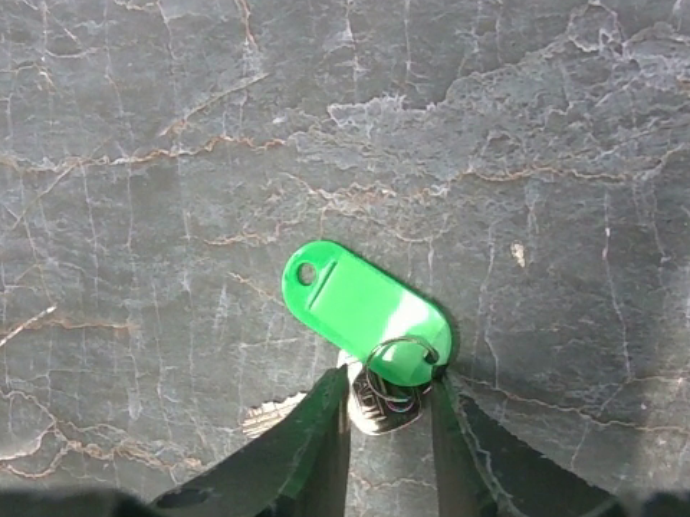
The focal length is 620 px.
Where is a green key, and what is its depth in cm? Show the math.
Location: (371, 316)
Edge pixels: (288, 261), (442, 364)
Size in pixels = sqrt((442 - 288)^2 + (364 - 261)^2) = 185 px
Real size ≈ 4.8 cm
Distance = focal length * real size / size in pixels = 620 * 4.8 / 185 = 16.1 cm
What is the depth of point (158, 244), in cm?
17.6
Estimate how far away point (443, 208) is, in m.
0.15
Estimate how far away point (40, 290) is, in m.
0.19
